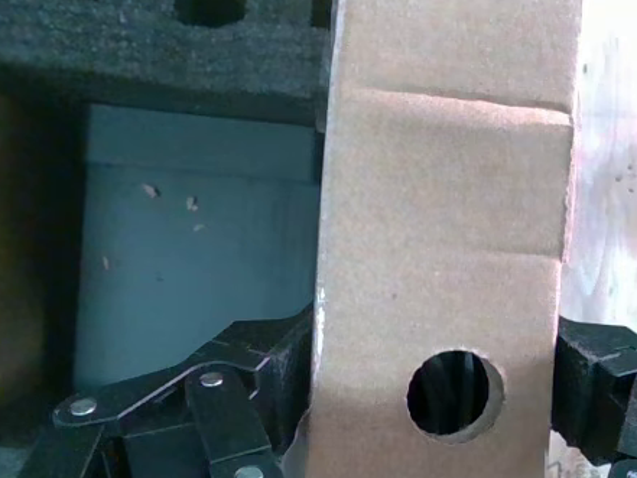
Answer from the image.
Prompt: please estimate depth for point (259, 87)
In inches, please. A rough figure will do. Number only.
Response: 15

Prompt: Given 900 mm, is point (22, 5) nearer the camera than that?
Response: yes

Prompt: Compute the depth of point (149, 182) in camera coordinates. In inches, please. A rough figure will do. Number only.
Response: 19

